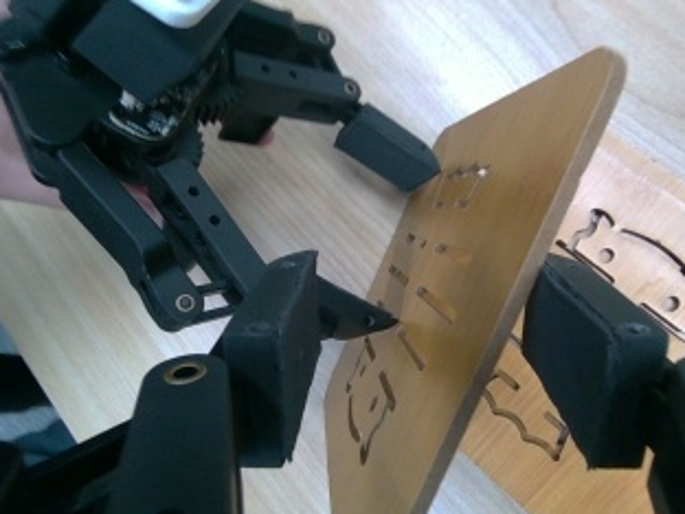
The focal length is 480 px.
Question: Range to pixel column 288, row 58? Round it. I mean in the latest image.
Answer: 18 centimetres

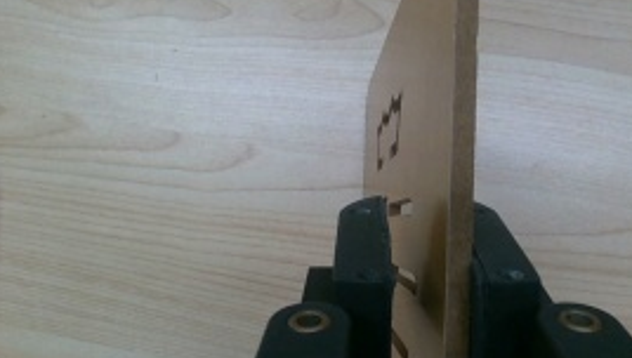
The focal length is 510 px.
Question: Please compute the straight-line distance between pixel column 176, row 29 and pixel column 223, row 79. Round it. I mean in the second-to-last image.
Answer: 4 centimetres

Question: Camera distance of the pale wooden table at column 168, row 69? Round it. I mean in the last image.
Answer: 23 centimetres

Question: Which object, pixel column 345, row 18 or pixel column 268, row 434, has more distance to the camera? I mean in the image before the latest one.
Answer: pixel column 345, row 18

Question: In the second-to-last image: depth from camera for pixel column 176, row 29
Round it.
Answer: 12 centimetres

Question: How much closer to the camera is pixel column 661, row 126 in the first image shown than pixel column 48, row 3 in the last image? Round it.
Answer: 5 centimetres

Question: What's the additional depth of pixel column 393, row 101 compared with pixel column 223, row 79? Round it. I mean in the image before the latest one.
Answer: 8 centimetres

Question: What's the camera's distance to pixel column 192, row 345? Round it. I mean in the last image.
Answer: 22 centimetres

